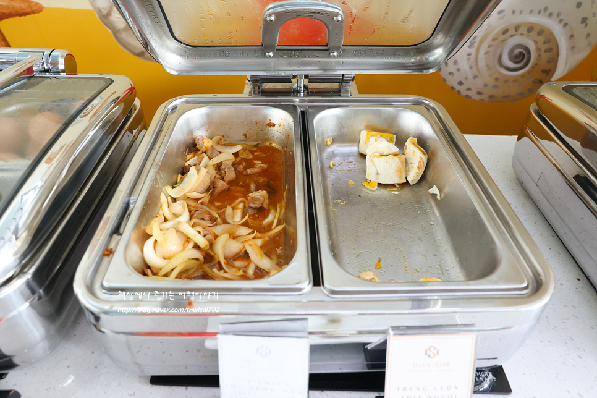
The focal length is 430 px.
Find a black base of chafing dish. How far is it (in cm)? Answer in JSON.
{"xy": [350, 381], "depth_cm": 53.7}
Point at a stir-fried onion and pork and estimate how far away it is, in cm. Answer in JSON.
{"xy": [220, 215], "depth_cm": 73.0}
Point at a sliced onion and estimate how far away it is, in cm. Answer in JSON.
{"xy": [181, 259], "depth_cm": 58.1}
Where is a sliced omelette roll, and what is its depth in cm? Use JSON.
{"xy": [414, 160], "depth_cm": 80.7}
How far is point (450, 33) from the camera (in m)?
0.80
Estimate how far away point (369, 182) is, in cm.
82.2
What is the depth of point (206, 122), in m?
0.87
